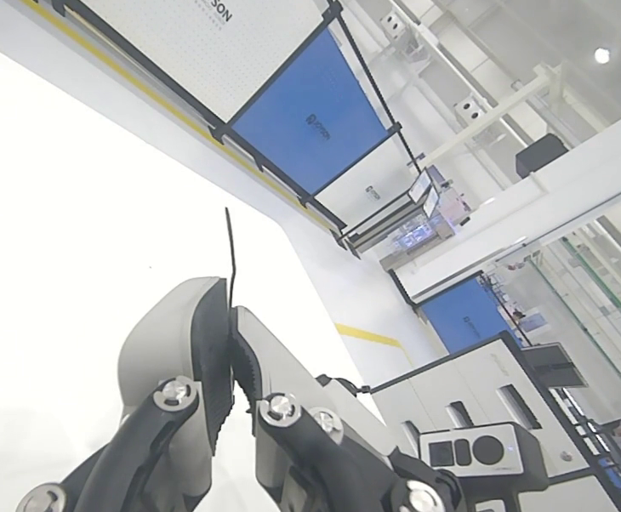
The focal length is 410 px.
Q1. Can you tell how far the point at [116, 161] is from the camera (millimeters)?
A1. 400 millimeters from the camera.

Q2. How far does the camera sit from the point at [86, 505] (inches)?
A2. Somewhere near 2.3 inches.

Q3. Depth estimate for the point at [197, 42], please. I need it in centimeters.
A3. It's 216.3 centimeters away.

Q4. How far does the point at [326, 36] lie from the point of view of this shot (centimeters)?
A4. It's about 247.9 centimeters away.

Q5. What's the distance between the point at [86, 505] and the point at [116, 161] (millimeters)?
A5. Somewhere around 411 millimeters.

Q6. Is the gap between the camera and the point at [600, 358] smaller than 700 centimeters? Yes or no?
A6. yes

